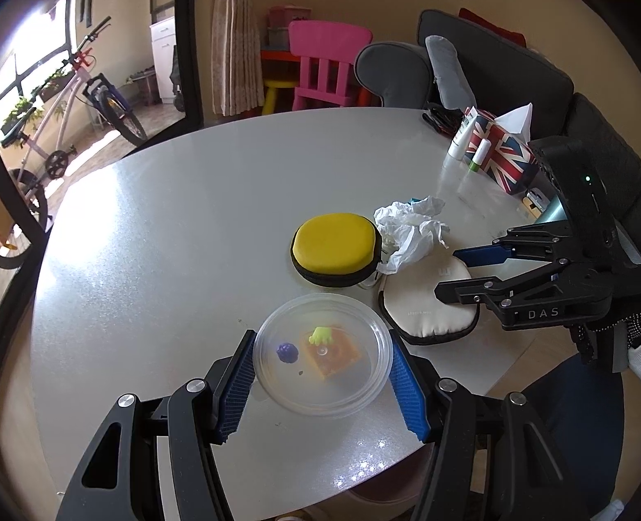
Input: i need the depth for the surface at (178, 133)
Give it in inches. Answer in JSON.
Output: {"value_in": 45.3}
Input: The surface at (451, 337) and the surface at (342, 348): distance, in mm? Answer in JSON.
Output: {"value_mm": 117}
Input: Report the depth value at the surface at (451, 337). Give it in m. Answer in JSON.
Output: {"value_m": 0.172}
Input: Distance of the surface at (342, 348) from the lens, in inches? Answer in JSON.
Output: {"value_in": 4.1}
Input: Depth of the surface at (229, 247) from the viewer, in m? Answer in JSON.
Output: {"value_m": 0.238}
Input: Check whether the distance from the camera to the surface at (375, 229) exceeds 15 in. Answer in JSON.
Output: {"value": false}
